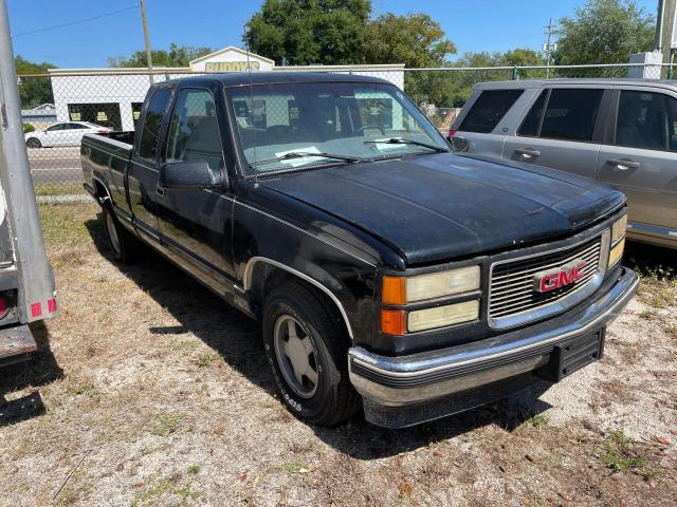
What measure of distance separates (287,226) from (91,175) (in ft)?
14.8

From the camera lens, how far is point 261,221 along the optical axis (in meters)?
3.18

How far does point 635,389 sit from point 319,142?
250cm

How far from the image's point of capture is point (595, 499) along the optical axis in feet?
8.79

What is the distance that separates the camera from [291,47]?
186ft

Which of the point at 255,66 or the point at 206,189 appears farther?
the point at 255,66

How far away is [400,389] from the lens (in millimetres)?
2486

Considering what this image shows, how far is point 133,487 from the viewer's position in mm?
2816

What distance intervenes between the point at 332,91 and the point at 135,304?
2.67 metres

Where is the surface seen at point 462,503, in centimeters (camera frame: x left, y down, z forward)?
(-57, 115, 267)

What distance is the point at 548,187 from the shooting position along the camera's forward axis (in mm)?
3215

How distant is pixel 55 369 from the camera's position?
4.04m

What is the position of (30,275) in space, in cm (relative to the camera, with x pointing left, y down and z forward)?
(175, 12, 330)

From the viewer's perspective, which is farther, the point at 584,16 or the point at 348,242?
the point at 584,16

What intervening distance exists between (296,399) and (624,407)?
192cm

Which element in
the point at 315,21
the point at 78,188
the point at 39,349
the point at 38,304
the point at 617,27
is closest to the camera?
the point at 38,304

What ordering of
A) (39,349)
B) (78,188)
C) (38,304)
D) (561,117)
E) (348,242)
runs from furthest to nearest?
1. (78,188)
2. (561,117)
3. (39,349)
4. (38,304)
5. (348,242)

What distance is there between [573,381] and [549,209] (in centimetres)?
139

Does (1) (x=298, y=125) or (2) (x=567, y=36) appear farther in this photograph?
(2) (x=567, y=36)

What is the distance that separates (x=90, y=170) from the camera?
21.8 feet

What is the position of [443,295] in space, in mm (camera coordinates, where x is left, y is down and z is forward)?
(-456, 181, 2525)

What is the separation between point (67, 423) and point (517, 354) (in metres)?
2.55

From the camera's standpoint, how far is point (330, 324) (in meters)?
2.84
